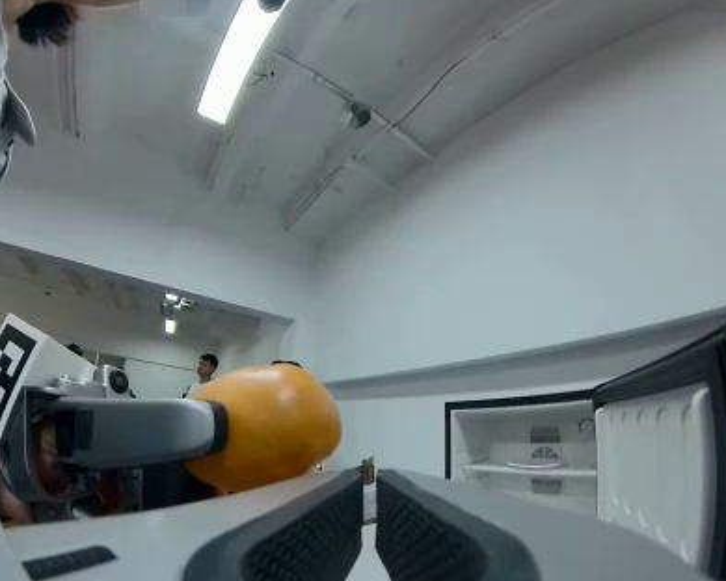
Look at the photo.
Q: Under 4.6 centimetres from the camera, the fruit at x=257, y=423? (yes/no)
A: No
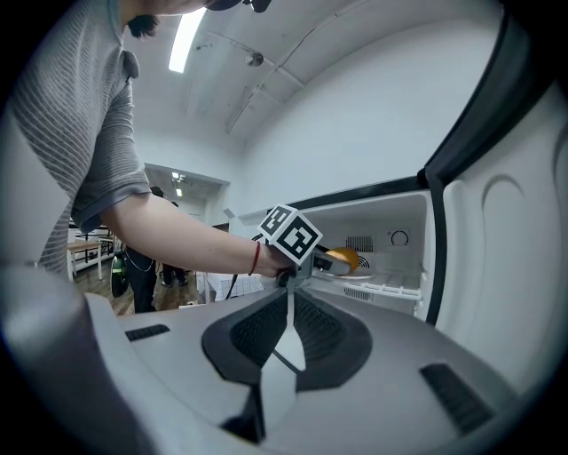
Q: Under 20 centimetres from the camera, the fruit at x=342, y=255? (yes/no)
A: No
